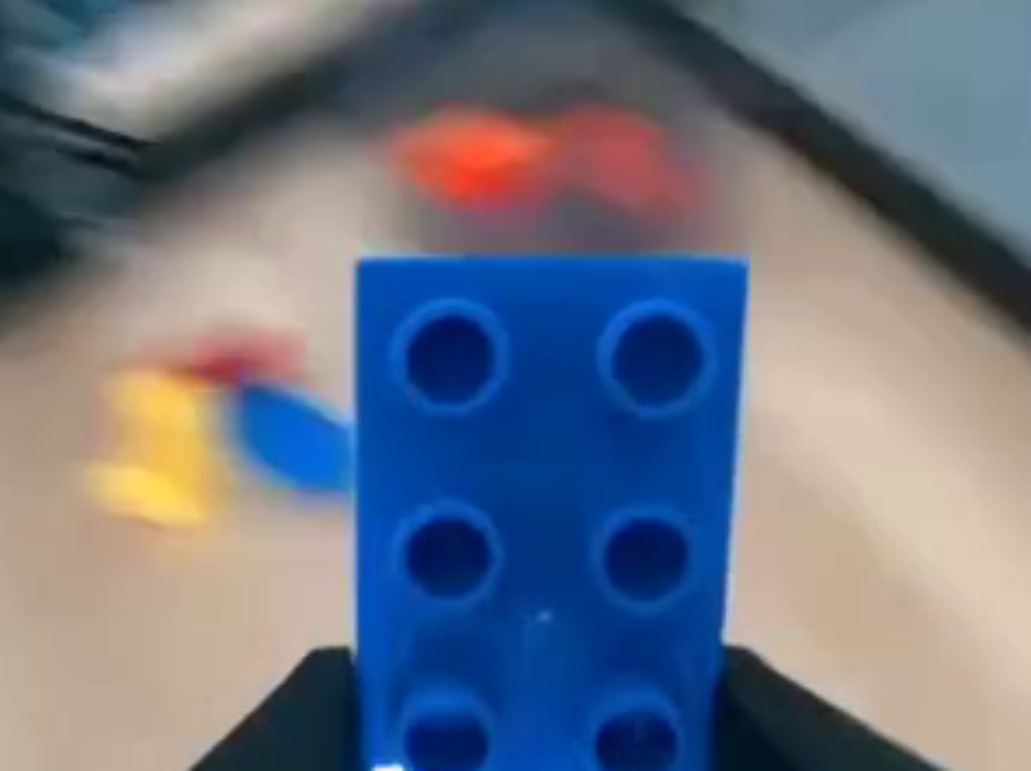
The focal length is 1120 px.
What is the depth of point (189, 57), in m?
0.698
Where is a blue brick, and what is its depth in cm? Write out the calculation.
Pixel: (543, 362)
Edges: (359, 611), (723, 611)
Apparent size = 723 - 359 = 364 px
Physical size ≈ 3.1 cm
Distance = focal length · physical size / apparent size = 1120 · 3.1 / 364 = 9.5 cm
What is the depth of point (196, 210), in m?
0.621
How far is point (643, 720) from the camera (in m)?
0.096
